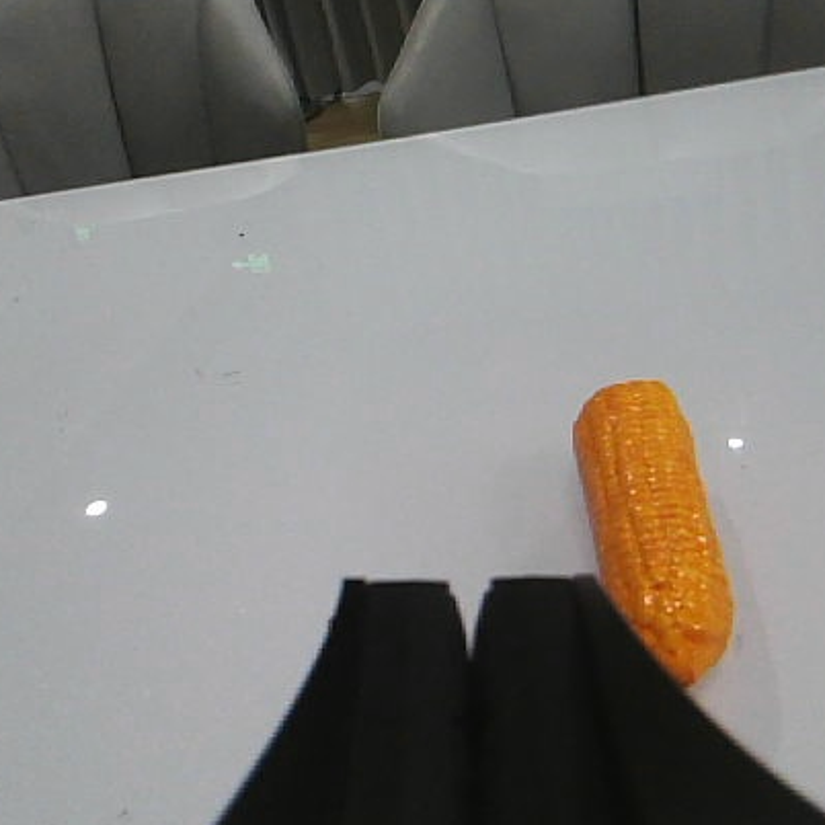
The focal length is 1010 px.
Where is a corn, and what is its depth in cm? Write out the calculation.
Position in the image: (655, 538)
Endpoints: (598, 548), (711, 519)
Size in the image = sqrt((711 - 598)^2 + (548 - 519)^2) = 117 px
True size: about 3.8 cm
Depth = focal length * true size / size in the image = 1010 * 3.8 / 117 = 32.8 cm
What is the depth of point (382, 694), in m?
0.096
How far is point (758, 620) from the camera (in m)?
0.332
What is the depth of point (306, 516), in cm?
43.0
